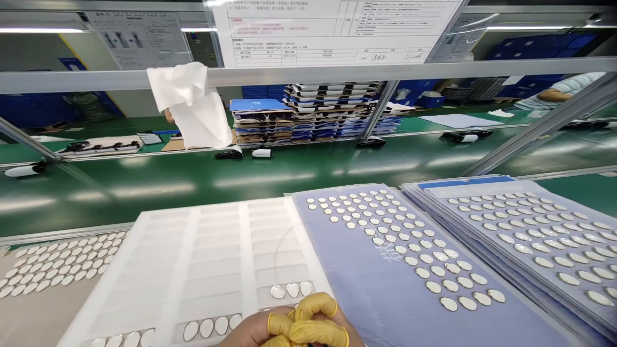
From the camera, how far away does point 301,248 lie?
0.41m

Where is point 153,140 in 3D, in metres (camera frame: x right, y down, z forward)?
(-1.090, -0.317, 0.879)

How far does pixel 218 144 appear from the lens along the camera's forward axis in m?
0.25

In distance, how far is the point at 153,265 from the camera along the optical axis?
0.29m

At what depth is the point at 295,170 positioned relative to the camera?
59.03 inches

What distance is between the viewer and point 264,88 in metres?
3.26

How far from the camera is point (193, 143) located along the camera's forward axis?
0.788ft

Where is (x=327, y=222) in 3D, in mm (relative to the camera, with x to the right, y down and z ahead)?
(54, 205, 519)

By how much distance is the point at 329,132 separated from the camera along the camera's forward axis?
116.5cm

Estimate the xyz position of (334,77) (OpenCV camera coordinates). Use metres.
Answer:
(0.133, -0.690, 0.894)

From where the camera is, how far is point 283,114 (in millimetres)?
972

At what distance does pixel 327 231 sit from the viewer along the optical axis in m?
0.49

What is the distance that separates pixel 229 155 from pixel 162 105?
0.72m

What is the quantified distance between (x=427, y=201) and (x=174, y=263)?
81.7 centimetres
